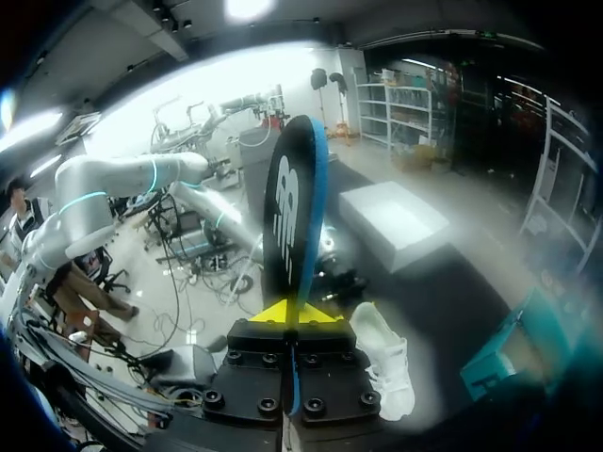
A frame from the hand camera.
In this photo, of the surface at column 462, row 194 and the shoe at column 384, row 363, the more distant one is the surface at column 462, row 194.
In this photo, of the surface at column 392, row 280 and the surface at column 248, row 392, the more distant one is the surface at column 392, row 280.
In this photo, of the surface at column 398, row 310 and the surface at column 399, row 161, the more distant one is the surface at column 399, row 161.
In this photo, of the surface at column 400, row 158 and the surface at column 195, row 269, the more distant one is the surface at column 400, row 158.
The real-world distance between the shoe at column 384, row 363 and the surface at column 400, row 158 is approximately 318.9 cm.
